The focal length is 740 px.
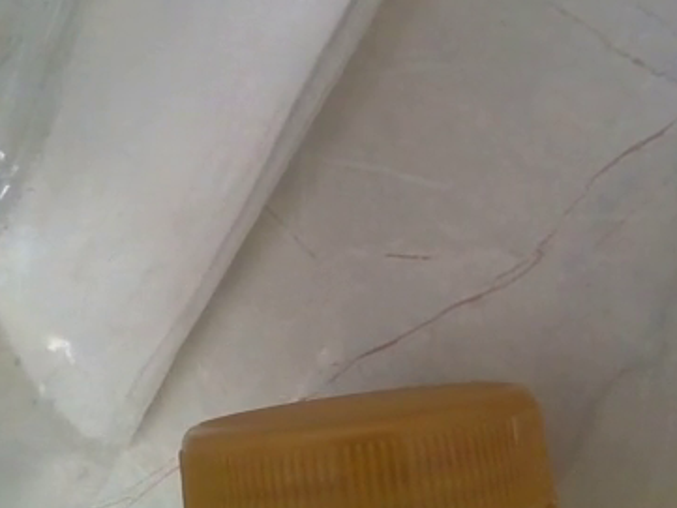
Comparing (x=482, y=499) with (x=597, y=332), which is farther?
(x=597, y=332)

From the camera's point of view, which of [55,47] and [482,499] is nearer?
[482,499]

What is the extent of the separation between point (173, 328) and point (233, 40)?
4.7 centimetres

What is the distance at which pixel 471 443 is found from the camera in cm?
6.6

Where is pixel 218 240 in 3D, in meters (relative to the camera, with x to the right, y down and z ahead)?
(-0.019, -0.002, 0.119)

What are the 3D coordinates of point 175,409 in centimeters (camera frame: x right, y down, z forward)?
(-2.7, 2.6, 12.5)

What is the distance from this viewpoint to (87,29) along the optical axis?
131 mm

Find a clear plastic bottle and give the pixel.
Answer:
[370, 499]

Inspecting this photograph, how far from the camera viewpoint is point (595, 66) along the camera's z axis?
0.088 meters

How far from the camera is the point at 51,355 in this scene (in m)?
0.140

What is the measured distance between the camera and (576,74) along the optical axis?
9.0 centimetres

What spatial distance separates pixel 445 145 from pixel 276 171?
2.7 cm

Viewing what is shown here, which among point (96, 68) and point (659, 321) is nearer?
point (659, 321)

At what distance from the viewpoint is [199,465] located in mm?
75

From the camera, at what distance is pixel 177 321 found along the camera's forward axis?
124 millimetres

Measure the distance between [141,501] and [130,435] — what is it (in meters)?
0.012

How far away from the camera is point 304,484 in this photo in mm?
66

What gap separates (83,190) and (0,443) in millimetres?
56
